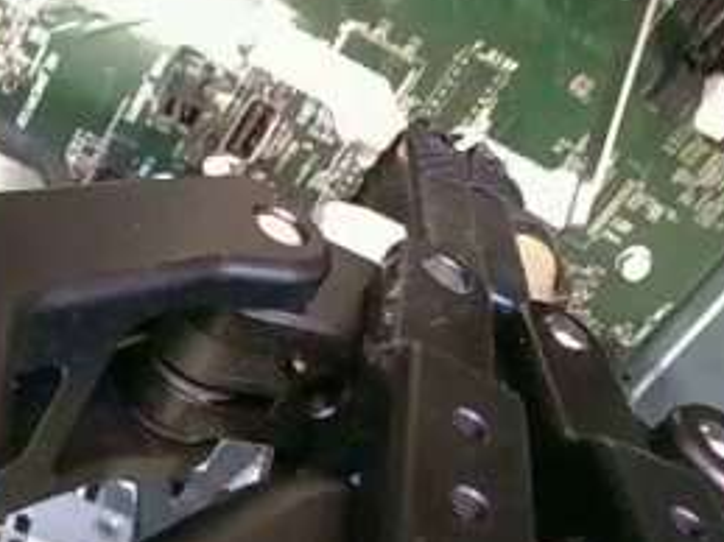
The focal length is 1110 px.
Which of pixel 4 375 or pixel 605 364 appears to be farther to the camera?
pixel 605 364

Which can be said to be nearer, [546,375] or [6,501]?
[6,501]

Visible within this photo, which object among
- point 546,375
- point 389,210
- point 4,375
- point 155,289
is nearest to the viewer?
point 4,375

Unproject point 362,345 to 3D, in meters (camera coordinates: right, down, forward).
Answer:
(0.000, 0.008, 0.117)

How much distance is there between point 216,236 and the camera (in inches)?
4.28

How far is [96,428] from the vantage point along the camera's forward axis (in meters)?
0.106

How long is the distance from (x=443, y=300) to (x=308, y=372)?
17 millimetres

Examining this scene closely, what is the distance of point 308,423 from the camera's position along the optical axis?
111 millimetres

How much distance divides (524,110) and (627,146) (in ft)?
0.077

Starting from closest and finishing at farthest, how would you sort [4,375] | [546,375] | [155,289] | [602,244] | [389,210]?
[4,375] → [155,289] → [546,375] → [389,210] → [602,244]

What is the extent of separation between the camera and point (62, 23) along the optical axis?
206mm

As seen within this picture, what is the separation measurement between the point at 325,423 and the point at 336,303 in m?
0.022

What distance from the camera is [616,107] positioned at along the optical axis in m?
0.219

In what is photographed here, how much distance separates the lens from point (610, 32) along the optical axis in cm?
21.1

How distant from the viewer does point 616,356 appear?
253 millimetres

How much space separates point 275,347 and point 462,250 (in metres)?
0.037

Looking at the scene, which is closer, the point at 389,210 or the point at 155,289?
the point at 155,289

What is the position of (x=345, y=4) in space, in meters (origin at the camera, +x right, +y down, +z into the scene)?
(-0.003, -0.050, 0.206)

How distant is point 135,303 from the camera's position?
0.317ft

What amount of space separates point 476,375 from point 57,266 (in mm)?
38

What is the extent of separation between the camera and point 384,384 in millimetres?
96

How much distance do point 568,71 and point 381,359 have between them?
4.99 inches

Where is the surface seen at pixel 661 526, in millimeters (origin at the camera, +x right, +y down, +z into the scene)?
(25, 21, 92)
